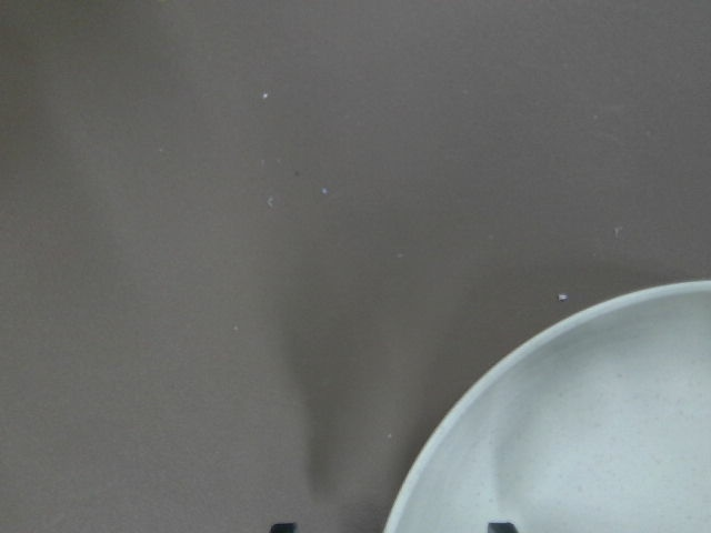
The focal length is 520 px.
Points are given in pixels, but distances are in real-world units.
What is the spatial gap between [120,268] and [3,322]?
4.0cm

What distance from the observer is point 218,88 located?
0.541 ft

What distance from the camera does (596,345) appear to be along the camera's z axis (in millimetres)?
160

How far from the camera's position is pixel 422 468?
15.7 cm

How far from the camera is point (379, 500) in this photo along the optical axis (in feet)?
0.55

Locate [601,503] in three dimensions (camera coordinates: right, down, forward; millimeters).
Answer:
(77, 74, 162)

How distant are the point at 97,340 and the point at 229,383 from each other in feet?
0.14

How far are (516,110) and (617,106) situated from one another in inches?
1.35

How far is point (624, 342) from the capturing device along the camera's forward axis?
160 mm

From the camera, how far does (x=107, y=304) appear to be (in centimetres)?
16.3

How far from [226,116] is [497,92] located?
0.09 metres

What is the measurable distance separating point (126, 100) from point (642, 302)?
172mm

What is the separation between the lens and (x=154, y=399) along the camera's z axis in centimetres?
16.4

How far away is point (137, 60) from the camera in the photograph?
6.44 inches

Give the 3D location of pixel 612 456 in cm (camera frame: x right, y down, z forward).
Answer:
(8.1, 5.9, 16.2)

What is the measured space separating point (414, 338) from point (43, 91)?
14.1 centimetres

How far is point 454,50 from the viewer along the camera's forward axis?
169mm

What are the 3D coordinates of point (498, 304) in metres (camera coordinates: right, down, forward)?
(0.047, 0.012, 0.169)
